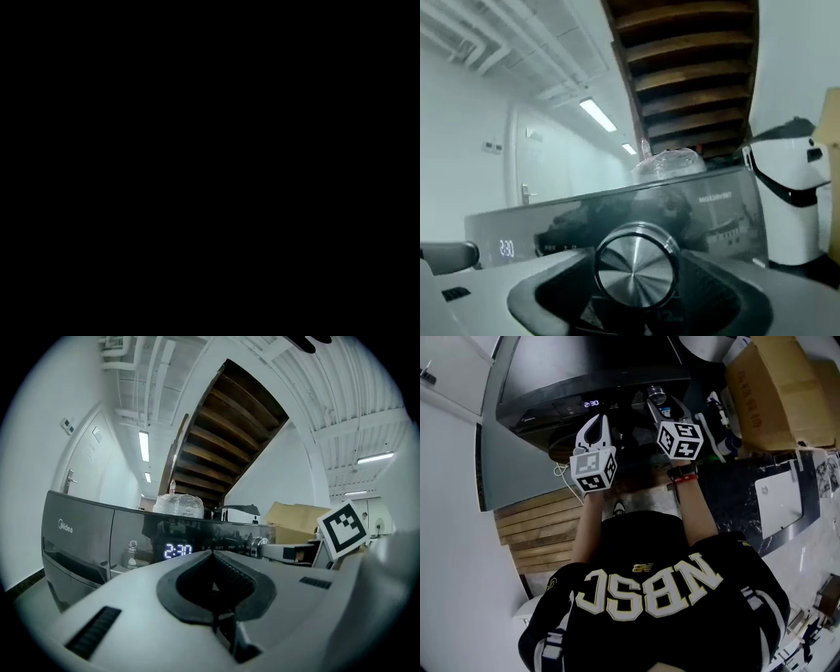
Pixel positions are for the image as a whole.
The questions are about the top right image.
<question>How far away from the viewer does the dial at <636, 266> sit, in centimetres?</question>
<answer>8.6 cm</answer>
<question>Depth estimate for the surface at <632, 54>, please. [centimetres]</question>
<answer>115.7 cm</answer>
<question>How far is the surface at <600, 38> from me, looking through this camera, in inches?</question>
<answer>51.0 in</answer>
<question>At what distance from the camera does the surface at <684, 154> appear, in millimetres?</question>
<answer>967 mm</answer>
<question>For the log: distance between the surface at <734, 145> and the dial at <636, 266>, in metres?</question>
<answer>2.270 m</answer>
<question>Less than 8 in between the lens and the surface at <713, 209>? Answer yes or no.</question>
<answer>Yes</answer>
